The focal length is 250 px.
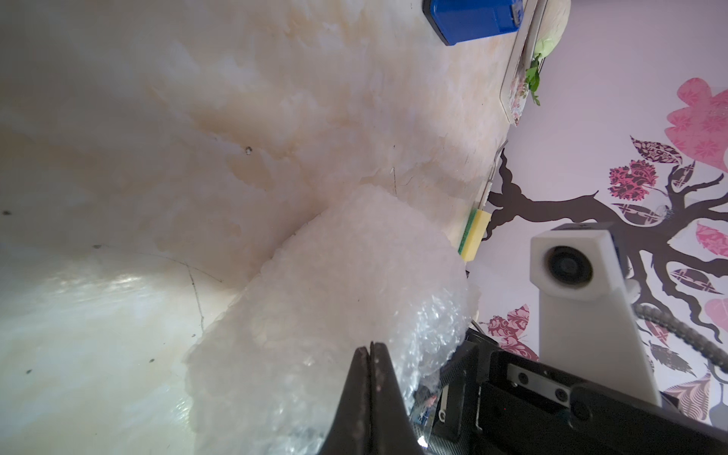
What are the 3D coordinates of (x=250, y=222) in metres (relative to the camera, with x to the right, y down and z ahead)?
(-0.062, 0.001, 0.136)

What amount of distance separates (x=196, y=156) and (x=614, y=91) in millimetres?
832

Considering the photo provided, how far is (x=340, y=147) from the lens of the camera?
0.572ft

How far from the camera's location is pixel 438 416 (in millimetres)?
162

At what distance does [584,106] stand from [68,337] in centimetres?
86.9

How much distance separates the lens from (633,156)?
564mm

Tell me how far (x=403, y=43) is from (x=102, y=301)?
0.742 feet

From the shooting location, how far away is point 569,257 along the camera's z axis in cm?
13.2

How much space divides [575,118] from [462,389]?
28.70 inches

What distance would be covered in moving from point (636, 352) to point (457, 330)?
0.08 meters

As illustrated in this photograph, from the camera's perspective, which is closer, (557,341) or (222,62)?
(222,62)

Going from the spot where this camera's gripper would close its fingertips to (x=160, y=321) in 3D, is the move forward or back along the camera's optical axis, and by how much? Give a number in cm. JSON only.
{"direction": "forward", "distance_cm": 1.9}

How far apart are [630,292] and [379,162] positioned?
0.17m

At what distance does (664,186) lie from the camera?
0.54m

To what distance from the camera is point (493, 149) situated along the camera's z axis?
567mm

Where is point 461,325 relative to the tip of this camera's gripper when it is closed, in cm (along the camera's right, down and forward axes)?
(5.5, 0.7, 5.3)

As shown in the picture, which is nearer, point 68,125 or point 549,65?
point 68,125

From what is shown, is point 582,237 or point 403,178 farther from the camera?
point 403,178

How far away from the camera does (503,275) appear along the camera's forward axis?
0.74 metres

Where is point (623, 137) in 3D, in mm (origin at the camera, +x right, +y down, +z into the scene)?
(581, -173, 573)

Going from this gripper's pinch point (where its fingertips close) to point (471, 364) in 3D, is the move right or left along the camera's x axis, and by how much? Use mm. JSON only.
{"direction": "right", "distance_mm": 66}

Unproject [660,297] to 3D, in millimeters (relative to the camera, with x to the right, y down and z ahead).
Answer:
(633, 157, 544)

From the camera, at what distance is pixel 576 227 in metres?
0.14

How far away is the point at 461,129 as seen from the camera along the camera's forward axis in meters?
0.36

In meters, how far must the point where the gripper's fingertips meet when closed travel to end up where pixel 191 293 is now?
0.09

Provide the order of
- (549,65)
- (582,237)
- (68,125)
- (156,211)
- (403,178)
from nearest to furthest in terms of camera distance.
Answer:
(68,125) < (156,211) < (582,237) < (403,178) < (549,65)

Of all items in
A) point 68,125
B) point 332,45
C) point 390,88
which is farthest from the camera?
point 390,88
